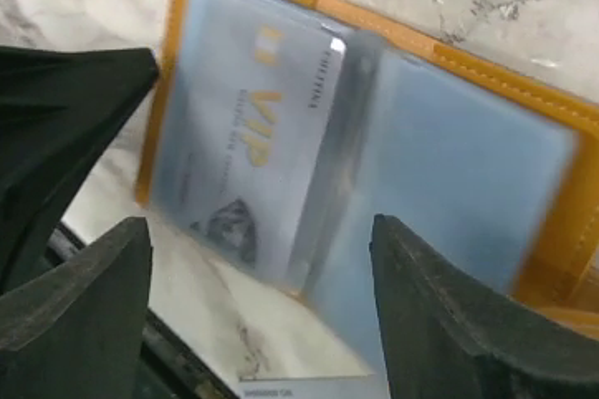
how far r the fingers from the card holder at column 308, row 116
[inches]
~2in.
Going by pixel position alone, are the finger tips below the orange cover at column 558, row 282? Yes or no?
No.
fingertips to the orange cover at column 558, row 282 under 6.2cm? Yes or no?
No.
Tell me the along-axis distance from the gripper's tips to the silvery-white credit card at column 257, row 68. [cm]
~7cm.
